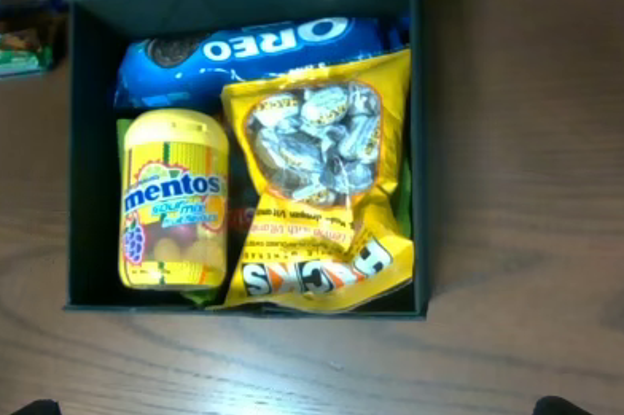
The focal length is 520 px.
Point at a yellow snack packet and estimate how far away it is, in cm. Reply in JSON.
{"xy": [317, 118], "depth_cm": 27.6}
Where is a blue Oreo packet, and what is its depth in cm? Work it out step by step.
Position in the image: (175, 72)
Edges: (118, 83), (398, 47)
Size in pixels = √((398 - 118)² + (83 - 47)²) = 282 px
Physical size ≈ 17.2 cm
Distance = focal length · physical size / size in pixels = 520 · 17.2 / 282 = 31.7 cm
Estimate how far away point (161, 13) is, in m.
0.305
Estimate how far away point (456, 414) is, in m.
0.307
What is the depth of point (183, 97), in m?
0.323
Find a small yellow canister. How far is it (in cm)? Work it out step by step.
Position in the image: (172, 259)
Edges: (171, 288), (176, 110)
Size in pixels = √((176 - 171)² + (288 - 110)²) = 178 px
Physical size ≈ 9.3 cm
Distance = focal length · physical size / size in pixels = 520 · 9.3 / 178 = 27.2 cm
